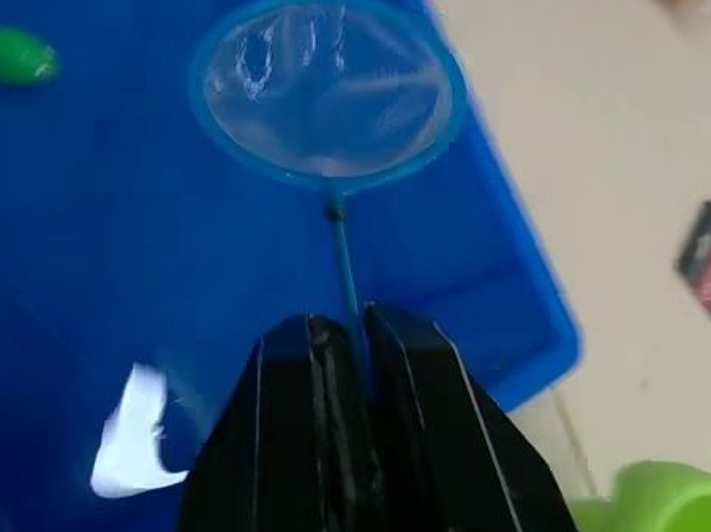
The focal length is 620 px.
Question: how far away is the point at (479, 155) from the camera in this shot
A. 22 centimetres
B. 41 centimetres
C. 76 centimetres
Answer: A

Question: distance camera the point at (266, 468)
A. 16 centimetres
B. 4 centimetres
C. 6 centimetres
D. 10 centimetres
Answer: C

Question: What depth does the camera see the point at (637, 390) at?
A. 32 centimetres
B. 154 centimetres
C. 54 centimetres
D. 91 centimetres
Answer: A

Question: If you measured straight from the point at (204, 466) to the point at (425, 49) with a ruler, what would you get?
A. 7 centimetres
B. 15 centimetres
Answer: B

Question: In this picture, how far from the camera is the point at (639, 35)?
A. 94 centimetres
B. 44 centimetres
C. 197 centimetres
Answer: B

